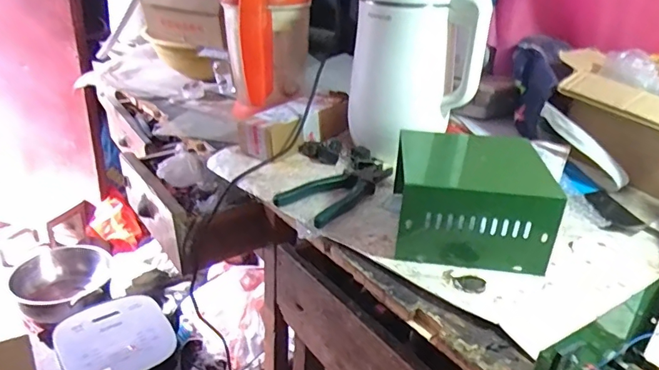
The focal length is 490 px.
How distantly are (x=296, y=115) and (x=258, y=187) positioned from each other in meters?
0.169

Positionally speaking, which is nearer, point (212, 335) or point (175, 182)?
point (175, 182)

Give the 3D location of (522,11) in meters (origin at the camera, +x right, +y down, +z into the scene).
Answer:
(0.365, -0.328, 0.919)

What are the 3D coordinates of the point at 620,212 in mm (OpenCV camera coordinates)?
(415, 40, 688)

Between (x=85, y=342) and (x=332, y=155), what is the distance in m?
0.800

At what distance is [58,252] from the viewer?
1443mm

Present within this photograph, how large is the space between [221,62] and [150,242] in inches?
28.76

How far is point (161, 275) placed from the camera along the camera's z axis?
138.5 cm

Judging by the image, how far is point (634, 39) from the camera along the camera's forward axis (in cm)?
79.5

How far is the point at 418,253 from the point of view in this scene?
22.49 inches

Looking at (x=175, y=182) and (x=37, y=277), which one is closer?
(x=175, y=182)

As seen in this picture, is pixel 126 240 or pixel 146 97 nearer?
pixel 146 97

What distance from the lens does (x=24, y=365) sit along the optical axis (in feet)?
2.772

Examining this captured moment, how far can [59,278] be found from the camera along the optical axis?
143.6 centimetres

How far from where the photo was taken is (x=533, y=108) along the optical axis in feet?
2.608

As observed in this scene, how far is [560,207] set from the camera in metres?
0.508

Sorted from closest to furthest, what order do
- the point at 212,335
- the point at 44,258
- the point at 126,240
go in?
the point at 212,335
the point at 44,258
the point at 126,240

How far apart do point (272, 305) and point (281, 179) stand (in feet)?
0.961

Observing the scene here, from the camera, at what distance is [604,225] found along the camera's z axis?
0.637 meters

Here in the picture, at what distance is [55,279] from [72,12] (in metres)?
0.895

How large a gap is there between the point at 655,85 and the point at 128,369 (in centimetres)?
114.5

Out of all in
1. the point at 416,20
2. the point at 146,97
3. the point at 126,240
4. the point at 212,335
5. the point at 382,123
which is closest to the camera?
the point at 416,20

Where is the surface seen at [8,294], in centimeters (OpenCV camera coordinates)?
(-94.8, 32.4, 144.2)
